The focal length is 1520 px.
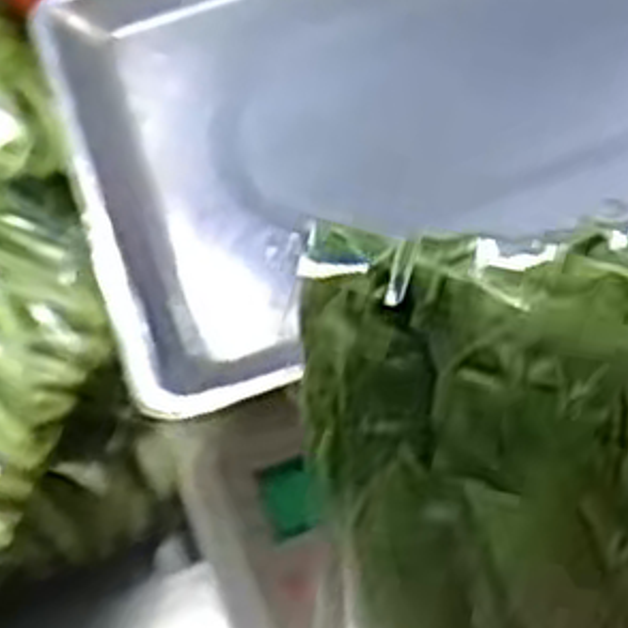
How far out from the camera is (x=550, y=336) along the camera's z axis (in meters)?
0.40

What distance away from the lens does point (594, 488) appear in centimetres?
40.3

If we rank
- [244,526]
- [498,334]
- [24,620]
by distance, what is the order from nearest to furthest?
[498,334] < [244,526] < [24,620]

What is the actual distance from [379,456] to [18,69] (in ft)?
1.24

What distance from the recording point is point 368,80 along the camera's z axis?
0.69 m

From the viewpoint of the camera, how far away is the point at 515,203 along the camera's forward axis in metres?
0.63

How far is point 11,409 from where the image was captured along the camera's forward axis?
58.2cm

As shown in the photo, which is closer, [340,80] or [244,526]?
[244,526]

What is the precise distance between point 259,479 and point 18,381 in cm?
9.9

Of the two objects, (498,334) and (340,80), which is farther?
(340,80)

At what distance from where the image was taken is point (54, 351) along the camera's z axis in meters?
0.59

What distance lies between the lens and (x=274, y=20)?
0.69 m

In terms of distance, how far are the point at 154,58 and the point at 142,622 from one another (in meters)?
0.24

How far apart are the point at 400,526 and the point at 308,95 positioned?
0.961ft

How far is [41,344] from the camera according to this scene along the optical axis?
0.59m

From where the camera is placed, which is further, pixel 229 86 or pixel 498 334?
pixel 229 86

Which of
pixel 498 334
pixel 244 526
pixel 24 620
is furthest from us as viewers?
pixel 24 620

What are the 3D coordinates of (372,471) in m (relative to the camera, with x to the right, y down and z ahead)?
(0.017, 0.045, 0.438)

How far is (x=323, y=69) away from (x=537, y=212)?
0.13m

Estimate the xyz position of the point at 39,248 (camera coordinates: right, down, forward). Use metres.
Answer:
(-0.112, -0.027, 0.637)

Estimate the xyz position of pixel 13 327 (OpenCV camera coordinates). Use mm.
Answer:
(-113, 5, 589)

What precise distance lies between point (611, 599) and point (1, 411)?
0.833 feet

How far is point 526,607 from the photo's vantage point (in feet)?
1.41
